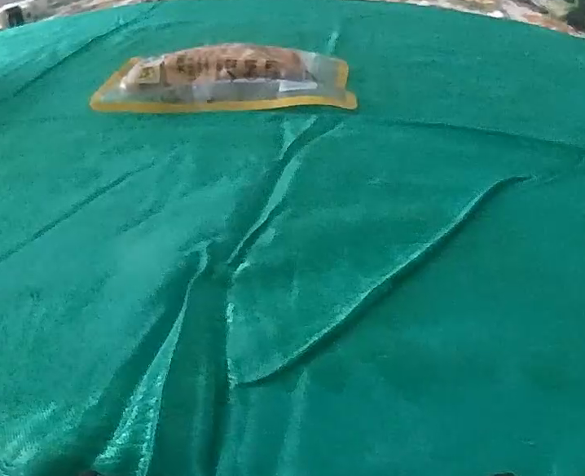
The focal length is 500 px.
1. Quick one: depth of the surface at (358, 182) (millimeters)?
Approximately 218 mm.
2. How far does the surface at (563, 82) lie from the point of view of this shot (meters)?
The depth is 0.360 m.
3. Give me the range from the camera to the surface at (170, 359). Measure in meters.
Approximately 0.143 m.
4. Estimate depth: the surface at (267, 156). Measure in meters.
0.238 m, roughly.
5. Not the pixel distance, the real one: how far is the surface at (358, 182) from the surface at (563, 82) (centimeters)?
Somewhere around 26.2 cm.
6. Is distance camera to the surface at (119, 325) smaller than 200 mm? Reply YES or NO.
YES
